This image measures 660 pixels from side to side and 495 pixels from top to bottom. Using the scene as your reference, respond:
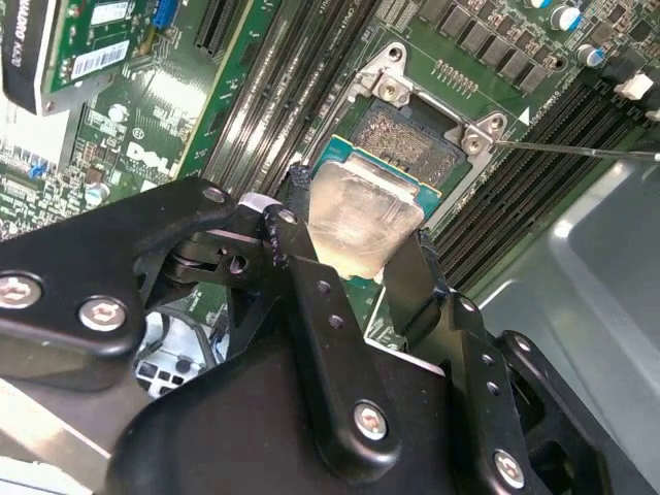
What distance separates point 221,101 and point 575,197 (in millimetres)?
175

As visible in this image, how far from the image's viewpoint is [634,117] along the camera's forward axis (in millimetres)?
169

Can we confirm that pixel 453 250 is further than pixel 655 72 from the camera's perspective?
Yes

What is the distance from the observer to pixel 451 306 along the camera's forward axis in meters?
0.116

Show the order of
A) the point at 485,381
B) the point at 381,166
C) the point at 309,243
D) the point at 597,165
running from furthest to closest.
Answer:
the point at 597,165 → the point at 381,166 → the point at 309,243 → the point at 485,381

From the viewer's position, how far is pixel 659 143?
7.10 inches

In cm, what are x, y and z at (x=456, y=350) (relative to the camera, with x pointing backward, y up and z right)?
(-9.6, -2.5, 3.0)

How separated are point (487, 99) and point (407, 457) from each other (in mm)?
158

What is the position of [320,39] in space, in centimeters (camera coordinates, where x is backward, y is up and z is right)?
(-16.4, 8.3, -0.3)

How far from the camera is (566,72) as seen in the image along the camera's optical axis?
170 mm

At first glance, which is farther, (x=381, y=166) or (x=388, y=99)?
(x=388, y=99)

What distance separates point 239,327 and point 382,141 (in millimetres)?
117

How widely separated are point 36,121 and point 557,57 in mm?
222

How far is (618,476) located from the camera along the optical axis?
0.080m

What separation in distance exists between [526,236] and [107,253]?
8.05 inches

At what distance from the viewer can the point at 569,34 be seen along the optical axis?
16.2 centimetres

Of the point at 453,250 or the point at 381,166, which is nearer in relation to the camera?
the point at 381,166

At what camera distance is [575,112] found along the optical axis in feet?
0.585

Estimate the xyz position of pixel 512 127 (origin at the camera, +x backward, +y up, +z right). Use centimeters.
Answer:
(-18.4, 5.4, 8.3)

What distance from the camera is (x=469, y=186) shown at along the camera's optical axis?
0.201m

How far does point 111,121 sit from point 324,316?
16.1cm

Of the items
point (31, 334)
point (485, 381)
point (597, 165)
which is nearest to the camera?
point (31, 334)

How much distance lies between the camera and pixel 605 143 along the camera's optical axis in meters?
0.186
